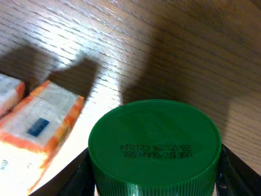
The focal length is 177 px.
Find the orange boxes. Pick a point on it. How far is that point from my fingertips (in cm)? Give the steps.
Where the fingertips would meet: pixel (150, 162), depth ≈ 9.5 cm
Orange boxes: pixel (41, 122), depth ≈ 8.3 cm
Forward = object depth - fingertip depth = 8.3 - 9.5 = -1.2 cm
Right of the fingertips ≈ -5.2 cm
Down from the fingertips ≈ -2.3 cm
Total distance = √(forward² + right² + down²) = √((-1.2)² + (-5.2)² + (-2.3)²) = 5.8 cm
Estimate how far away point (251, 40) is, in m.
0.103
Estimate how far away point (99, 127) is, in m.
0.088
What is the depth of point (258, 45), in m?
0.104
